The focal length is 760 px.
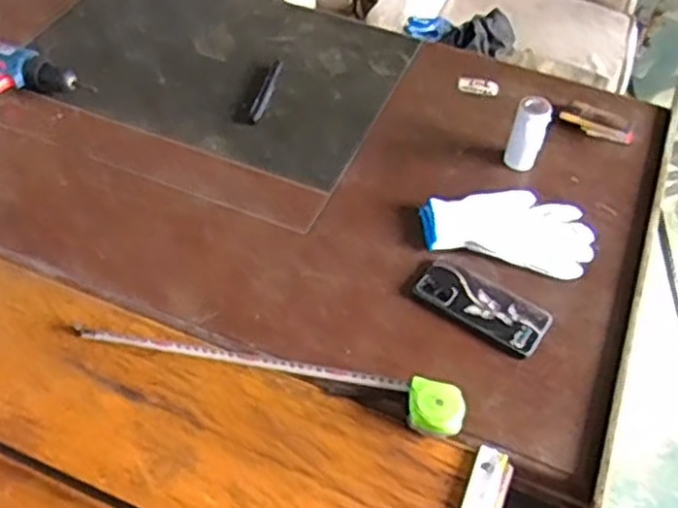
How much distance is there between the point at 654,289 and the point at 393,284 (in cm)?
120.4

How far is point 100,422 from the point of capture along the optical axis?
2.609 ft

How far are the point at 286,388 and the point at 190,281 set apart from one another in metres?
0.19

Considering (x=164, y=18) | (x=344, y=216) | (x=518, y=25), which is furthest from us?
(x=518, y=25)

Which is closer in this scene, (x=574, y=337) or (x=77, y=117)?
(x=574, y=337)

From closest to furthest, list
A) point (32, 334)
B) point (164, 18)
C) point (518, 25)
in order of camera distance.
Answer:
1. point (32, 334)
2. point (164, 18)
3. point (518, 25)

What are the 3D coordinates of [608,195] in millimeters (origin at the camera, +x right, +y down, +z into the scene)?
(371, -81, 1049)

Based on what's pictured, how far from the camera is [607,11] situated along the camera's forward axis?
207.1 centimetres

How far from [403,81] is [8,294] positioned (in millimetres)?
651

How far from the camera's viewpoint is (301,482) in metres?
0.76

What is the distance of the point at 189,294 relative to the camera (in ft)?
2.96

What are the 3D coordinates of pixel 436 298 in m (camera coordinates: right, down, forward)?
(0.117, 0.053, 0.908)

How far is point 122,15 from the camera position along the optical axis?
4.144 feet

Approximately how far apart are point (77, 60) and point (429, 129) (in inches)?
20.93

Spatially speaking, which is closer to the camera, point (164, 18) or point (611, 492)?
point (164, 18)

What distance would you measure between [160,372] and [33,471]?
0.16 metres

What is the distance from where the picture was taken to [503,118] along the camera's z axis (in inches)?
43.67

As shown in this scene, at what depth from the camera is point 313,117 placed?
1.13 meters

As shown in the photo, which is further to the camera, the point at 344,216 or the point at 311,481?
the point at 344,216

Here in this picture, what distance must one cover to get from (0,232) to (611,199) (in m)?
0.81

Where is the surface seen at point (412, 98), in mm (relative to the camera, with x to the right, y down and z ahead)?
(113, -238, 1161)

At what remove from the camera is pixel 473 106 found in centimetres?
116.0

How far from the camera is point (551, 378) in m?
0.86
